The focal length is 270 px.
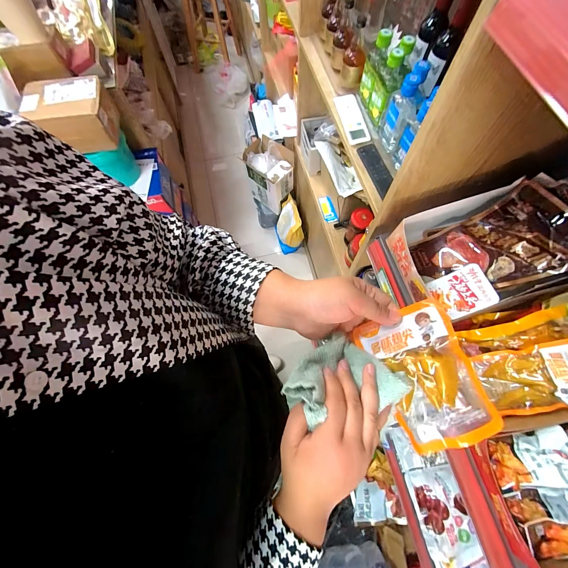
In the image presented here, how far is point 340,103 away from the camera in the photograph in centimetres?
60.4

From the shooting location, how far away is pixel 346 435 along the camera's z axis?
251 mm

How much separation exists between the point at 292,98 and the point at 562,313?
1.185 meters

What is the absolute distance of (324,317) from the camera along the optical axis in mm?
289

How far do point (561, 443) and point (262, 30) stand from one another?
1625mm

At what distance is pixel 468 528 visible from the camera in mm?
636

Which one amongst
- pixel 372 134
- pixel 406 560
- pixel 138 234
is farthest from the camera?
pixel 406 560

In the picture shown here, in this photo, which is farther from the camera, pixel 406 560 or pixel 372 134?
pixel 406 560

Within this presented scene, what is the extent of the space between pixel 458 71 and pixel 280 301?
299mm

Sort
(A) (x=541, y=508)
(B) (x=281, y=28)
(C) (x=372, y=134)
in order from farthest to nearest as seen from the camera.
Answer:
(B) (x=281, y=28) > (C) (x=372, y=134) > (A) (x=541, y=508)

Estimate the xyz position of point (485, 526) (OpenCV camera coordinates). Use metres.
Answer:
(0.313, 0.377, 0.423)

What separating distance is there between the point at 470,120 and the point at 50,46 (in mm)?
1005

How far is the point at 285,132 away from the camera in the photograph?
1.073m

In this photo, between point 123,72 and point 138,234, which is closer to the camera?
point 138,234

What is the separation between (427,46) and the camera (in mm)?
504

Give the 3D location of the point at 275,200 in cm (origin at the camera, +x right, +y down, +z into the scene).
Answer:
(-4.7, -43.6, 142.8)

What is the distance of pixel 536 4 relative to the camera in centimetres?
19.8

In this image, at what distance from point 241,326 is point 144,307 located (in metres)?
0.156

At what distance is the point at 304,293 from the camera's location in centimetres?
28.8

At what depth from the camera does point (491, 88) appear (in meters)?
0.305

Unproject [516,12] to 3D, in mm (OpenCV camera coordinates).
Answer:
(172, -201, 201)

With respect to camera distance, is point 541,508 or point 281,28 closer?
point 541,508

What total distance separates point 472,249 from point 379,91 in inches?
14.02
